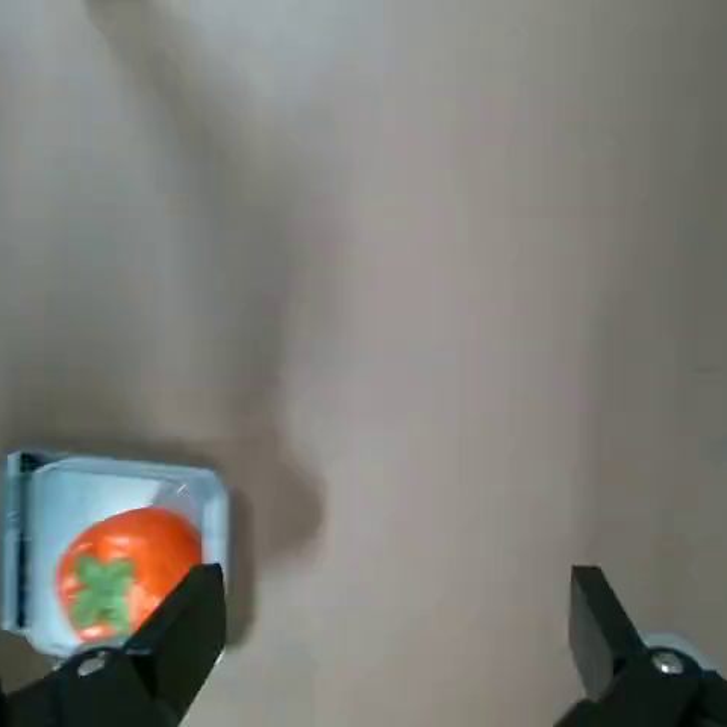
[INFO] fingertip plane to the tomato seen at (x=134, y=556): 7.0 inches
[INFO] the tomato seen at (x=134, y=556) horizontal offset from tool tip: Left by 6.6 inches
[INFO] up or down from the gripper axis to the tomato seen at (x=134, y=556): Down
